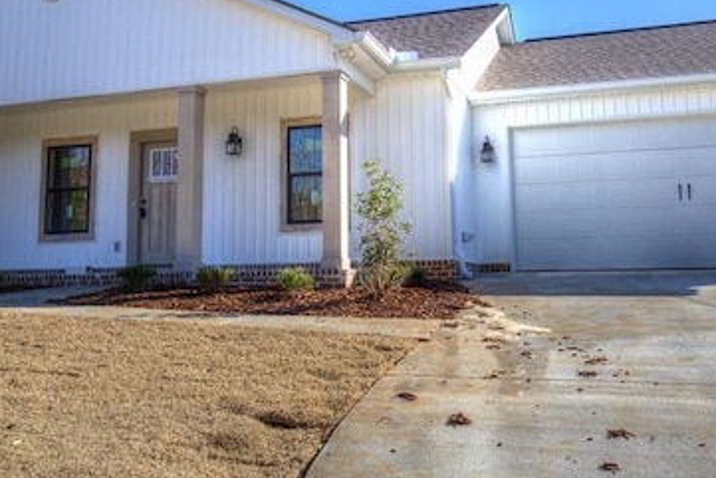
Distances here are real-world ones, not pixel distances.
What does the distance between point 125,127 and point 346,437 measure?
364 inches

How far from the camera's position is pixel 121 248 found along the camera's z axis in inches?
456

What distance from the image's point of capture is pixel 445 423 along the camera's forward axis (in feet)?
12.8

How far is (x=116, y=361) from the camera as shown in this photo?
5.27m

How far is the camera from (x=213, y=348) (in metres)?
5.57

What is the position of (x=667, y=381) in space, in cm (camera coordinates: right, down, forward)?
(194, 88, 447)

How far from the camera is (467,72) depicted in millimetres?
11099

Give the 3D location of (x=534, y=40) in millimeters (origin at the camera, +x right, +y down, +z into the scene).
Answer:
(3735, -4207, 14458)

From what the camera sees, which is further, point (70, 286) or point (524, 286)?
point (70, 286)

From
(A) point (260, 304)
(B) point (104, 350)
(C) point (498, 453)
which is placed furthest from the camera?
(A) point (260, 304)

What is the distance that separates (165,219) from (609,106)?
7.38 meters

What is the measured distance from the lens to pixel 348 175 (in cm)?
992

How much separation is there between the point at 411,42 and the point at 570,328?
671 centimetres

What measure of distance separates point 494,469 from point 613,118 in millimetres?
8832

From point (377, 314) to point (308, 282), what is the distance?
154cm

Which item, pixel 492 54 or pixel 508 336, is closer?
pixel 508 336

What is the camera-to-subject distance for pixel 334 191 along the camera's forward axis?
912 cm

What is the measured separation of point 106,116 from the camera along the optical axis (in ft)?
38.9

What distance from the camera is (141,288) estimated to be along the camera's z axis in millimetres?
9474

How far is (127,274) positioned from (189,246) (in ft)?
2.85

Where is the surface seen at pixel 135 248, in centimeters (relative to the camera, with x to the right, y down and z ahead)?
(-362, 13, 1159)

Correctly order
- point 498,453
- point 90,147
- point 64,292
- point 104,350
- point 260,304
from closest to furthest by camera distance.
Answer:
point 498,453 < point 104,350 < point 260,304 < point 64,292 < point 90,147

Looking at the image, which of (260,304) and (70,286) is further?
(70,286)
